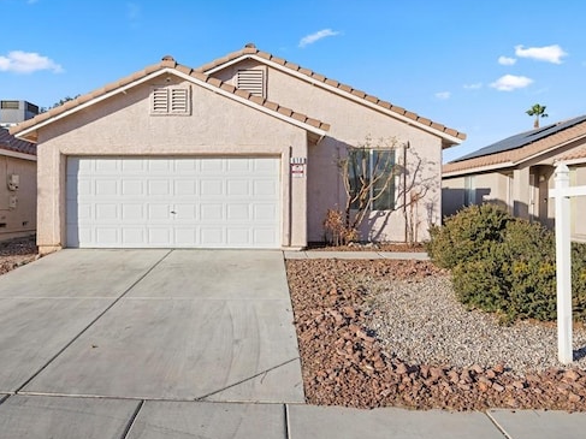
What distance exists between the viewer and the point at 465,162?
21383 mm

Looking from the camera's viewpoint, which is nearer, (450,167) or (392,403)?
(392,403)

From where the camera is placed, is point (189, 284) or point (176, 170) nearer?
point (189, 284)

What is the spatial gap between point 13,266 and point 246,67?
8.11m

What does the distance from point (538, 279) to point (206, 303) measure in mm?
4251

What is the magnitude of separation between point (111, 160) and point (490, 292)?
341 inches

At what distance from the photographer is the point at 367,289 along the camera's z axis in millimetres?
7123

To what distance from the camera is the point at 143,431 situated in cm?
325

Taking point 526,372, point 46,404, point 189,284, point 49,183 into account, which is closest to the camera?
point 46,404

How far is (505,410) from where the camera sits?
3713 mm

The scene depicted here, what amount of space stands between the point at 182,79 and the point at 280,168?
3.16 m

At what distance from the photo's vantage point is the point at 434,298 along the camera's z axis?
6.65 m

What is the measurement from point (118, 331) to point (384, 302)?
3.61 m

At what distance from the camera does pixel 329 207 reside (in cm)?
1206

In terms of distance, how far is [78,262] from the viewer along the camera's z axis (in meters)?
8.90

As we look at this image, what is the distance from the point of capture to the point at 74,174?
33.8 ft

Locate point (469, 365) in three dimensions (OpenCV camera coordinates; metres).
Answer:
(1.72, 1.42, 4.50)

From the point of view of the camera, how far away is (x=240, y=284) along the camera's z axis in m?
7.42

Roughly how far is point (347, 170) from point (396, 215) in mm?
1871

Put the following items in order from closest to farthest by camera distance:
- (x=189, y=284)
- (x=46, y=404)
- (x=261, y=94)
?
(x=46, y=404), (x=189, y=284), (x=261, y=94)

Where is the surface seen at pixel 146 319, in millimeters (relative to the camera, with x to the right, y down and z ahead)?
(-1901, 1291, 5617)

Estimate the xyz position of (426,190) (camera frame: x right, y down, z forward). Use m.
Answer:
(3.61, -0.79, 12.29)

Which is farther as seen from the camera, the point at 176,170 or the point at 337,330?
the point at 176,170
